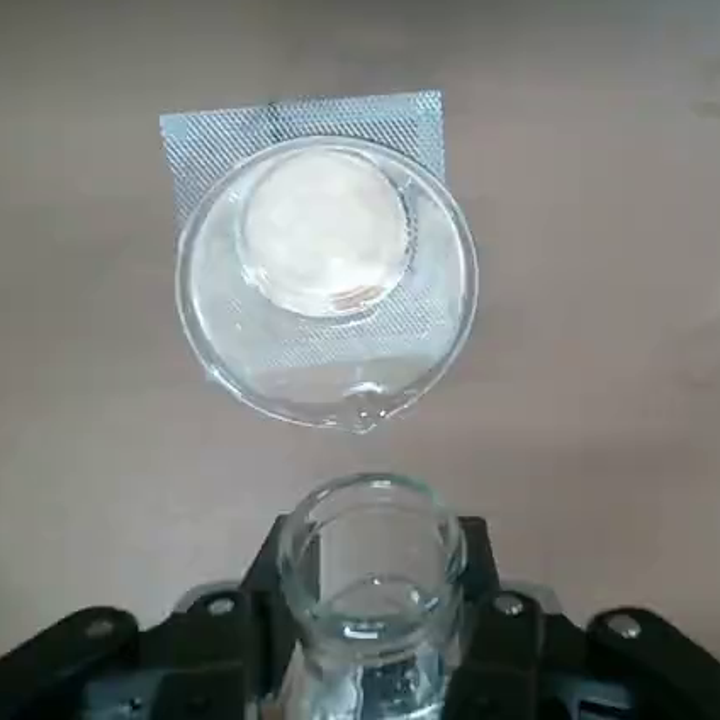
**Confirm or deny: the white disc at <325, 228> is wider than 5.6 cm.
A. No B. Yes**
B

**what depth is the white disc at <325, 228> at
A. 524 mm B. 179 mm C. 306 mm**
C

